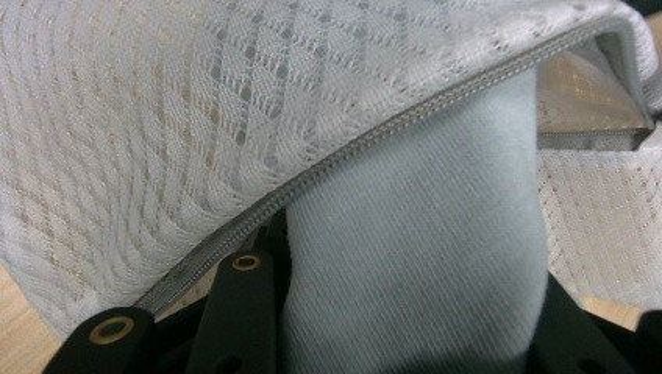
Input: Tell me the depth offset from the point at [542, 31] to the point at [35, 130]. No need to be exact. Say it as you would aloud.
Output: Five centimetres
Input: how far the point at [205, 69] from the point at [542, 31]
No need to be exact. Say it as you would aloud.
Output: Seven centimetres
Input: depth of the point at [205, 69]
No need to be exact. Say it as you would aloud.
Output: Eight centimetres
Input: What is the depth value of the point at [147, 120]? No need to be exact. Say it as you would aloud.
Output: Nine centimetres
